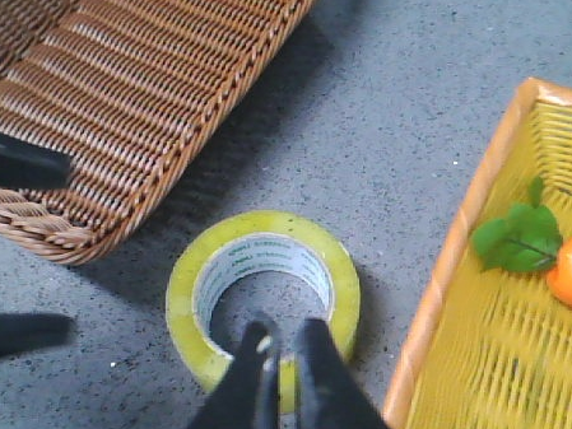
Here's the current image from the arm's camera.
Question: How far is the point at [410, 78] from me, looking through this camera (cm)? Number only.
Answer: 49.1

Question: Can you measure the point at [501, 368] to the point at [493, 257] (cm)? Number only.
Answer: 6.3

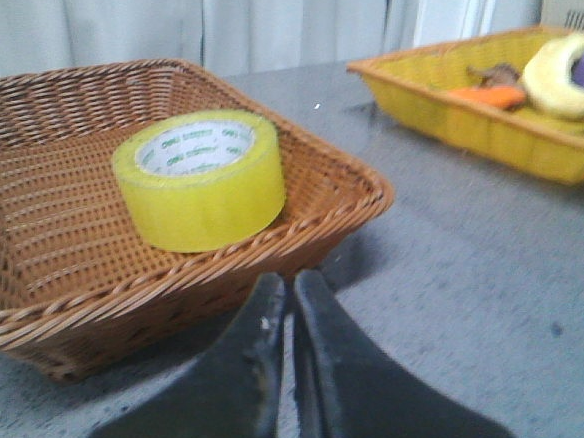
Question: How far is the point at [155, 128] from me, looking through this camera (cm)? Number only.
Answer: 35.5

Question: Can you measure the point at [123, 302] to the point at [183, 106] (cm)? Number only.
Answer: 32.0

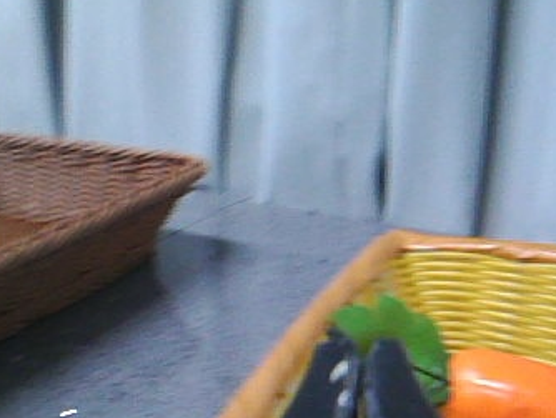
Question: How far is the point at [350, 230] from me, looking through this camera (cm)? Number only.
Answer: 66.8

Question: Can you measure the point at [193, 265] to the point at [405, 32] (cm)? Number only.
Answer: 23.6

